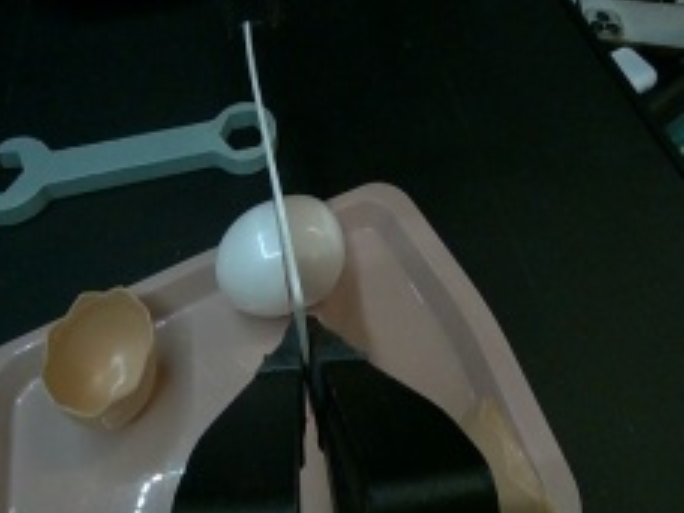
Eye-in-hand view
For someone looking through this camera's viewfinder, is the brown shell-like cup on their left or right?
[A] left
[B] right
A
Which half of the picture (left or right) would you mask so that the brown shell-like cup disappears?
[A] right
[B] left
B
